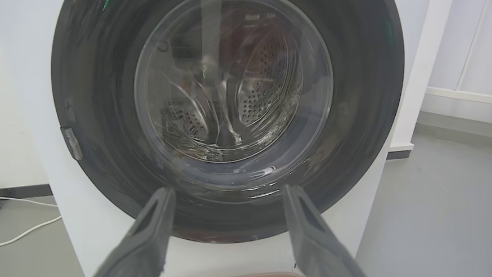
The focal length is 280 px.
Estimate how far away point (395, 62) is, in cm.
38.3
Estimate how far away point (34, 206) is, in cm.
100.3
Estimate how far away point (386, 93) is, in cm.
40.7
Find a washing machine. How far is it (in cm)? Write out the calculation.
Pixel: (210, 88)
Endpoints: (36, 143), (387, 143)
Apparent size = 387 - 36 = 351 px
True size ≈ 54.0 cm
Distance from the camera = focal length × true size / apparent size = 280 × 54.0 / 351 = 43.1 cm
